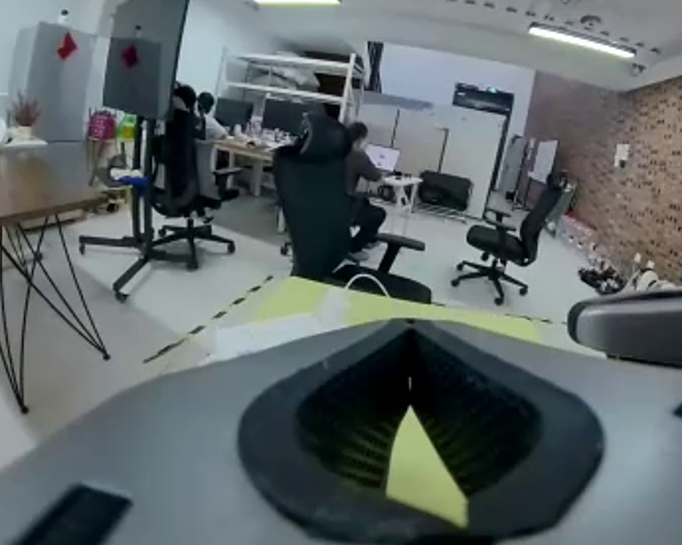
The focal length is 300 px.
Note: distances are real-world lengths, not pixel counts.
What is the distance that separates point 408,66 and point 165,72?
4758 millimetres

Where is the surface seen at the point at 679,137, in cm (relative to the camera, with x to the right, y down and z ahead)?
(324.7, -104.4, 154.0)

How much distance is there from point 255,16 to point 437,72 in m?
3.268

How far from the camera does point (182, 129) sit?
1.634 m

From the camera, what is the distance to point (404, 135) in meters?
4.457

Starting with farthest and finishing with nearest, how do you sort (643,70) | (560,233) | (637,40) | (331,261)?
(560,233)
(643,70)
(637,40)
(331,261)

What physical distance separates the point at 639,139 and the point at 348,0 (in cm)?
411.3

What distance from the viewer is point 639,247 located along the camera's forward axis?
2260 millimetres

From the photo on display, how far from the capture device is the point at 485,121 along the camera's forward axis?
3.870 metres

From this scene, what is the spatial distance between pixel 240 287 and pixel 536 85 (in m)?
5.717

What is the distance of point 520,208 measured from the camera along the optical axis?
202.24 inches

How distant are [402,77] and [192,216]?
442.9cm

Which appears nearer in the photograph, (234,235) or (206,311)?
(206,311)

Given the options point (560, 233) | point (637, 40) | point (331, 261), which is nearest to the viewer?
point (331, 261)

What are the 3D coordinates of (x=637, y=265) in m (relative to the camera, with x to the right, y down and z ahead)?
(3.073, 0.173, 2.292)

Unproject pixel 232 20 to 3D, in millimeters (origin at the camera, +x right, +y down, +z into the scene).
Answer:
(-1718, -3287, 3153)

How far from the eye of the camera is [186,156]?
1732 millimetres

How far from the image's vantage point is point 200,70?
314.8 centimetres

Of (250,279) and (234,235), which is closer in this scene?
(250,279)

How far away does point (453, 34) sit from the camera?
272.8 centimetres

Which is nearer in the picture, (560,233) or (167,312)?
(167,312)

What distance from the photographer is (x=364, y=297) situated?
722 mm

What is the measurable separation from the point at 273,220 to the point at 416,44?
9.618 feet
